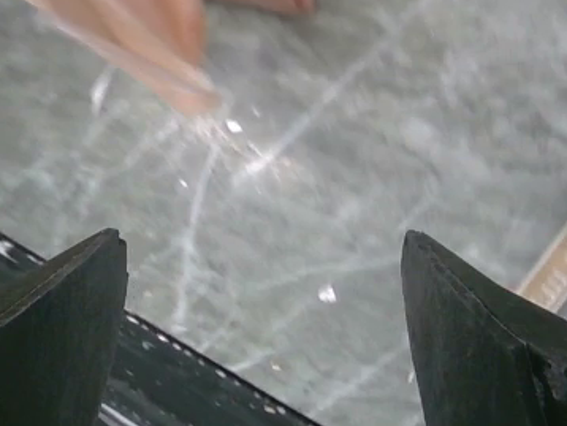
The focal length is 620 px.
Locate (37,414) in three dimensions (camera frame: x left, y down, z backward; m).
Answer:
(0.039, 0.031, -0.099)

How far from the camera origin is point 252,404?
37.4cm

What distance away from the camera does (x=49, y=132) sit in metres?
0.381

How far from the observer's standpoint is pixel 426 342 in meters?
0.125

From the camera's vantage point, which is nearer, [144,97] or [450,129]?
[450,129]

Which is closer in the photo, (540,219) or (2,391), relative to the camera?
(2,391)

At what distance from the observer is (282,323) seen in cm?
36.0

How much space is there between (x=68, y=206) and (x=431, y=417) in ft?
1.025

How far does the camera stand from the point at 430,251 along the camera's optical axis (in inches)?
5.10

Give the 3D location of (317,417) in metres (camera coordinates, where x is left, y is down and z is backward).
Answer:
(-0.019, 0.116, -0.365)

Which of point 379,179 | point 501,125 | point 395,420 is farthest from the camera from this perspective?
point 395,420

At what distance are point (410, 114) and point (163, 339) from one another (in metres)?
0.199

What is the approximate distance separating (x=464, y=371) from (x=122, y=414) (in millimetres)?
344

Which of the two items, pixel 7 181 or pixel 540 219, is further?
pixel 7 181

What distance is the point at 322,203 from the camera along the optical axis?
339mm

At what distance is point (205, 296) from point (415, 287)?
250 mm

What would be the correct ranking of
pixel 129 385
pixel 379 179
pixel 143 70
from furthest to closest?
pixel 129 385, pixel 379 179, pixel 143 70

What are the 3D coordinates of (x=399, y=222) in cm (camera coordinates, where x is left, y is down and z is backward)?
(-6.1, 0.5, -32.9)

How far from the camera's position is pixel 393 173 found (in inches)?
12.78

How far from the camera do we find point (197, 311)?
1.229 ft

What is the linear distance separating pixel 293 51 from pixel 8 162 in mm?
200

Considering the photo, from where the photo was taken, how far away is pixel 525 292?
31.4 centimetres

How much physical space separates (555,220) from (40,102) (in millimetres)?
301
